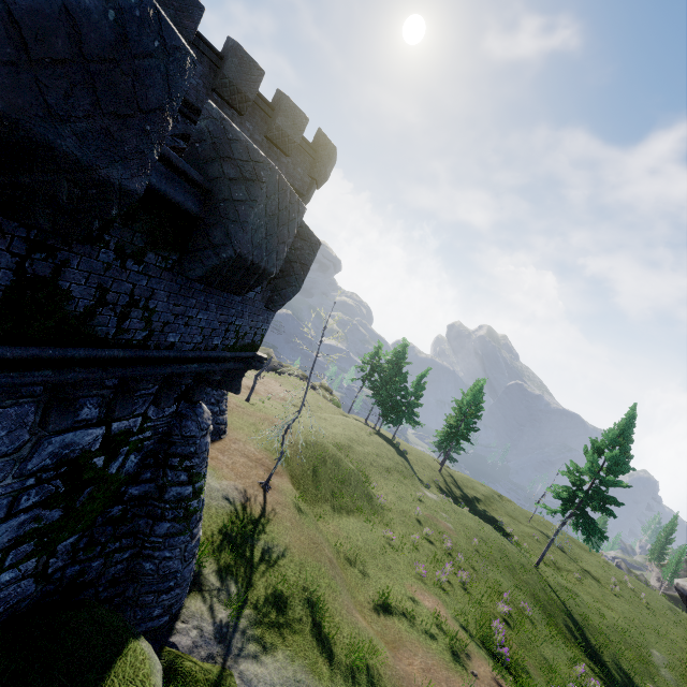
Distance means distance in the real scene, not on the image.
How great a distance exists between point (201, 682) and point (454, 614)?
40.1 ft

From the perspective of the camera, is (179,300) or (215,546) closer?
(179,300)

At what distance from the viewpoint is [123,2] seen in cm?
226

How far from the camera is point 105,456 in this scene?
5.95m

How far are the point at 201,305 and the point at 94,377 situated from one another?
1826 millimetres

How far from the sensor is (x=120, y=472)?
653 cm

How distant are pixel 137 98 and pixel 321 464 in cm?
2128

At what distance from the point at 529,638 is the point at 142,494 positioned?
2103cm

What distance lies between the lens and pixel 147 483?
7.21m

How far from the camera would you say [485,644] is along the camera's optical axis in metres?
14.3

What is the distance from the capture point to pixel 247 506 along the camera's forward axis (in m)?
13.2

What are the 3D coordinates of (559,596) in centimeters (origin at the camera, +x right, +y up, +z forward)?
(1645, -1923, 2612)

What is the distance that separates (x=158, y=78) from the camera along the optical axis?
2668 mm

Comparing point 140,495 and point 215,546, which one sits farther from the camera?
point 215,546

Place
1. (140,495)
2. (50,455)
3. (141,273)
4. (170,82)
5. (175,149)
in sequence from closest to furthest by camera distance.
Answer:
(170,82) < (141,273) < (50,455) < (140,495) < (175,149)

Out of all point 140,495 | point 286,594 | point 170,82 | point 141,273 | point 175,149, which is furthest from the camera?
point 175,149

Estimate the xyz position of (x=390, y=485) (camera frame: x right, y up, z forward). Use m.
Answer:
(3.80, -11.56, 27.92)

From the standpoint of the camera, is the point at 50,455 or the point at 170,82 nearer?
the point at 170,82

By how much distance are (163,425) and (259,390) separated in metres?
33.0

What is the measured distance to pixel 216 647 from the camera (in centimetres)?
825

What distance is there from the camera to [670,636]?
29750 millimetres

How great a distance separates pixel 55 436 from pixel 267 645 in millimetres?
8010

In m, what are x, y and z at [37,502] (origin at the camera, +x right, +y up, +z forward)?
(-4.51, -2.34, 5.05)
